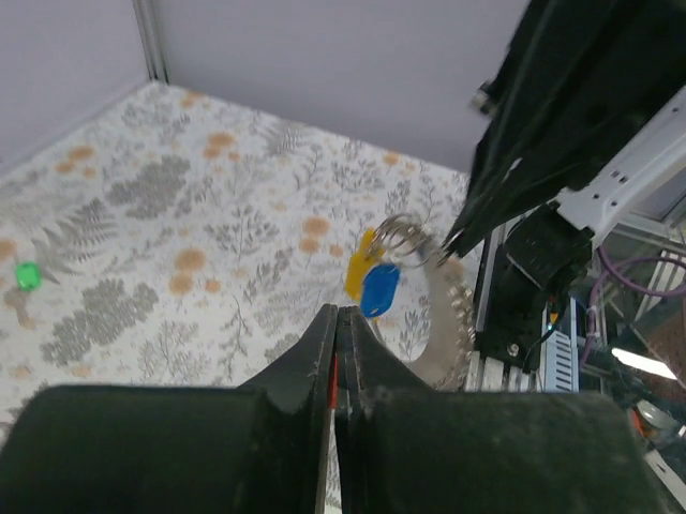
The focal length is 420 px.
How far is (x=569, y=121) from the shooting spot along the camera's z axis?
0.168m

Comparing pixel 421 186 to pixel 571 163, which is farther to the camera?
pixel 421 186

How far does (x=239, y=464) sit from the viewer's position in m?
0.032

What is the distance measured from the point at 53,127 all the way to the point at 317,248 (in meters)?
0.505

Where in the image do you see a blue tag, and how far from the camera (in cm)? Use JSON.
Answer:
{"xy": [377, 292], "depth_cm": 22.0}

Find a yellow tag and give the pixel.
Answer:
[361, 273]

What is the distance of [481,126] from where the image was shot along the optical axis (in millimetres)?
732

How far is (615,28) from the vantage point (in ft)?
0.496

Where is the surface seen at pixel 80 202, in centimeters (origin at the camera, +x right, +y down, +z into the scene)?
(-38.1, -8.6, 59.3)

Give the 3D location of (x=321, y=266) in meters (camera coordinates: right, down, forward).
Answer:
(-0.034, 0.004, 0.566)

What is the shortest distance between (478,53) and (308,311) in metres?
0.489

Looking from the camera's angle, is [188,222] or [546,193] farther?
[188,222]

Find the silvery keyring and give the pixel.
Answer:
[404, 229]

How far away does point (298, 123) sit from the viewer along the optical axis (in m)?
0.793

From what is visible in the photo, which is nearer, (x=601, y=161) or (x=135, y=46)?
(x=601, y=161)

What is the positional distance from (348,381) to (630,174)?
1.523ft

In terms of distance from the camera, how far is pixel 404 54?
0.691 m

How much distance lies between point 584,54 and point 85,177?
2.237 ft

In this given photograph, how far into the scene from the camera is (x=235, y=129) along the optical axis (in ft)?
2.486

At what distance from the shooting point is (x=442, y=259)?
199 millimetres
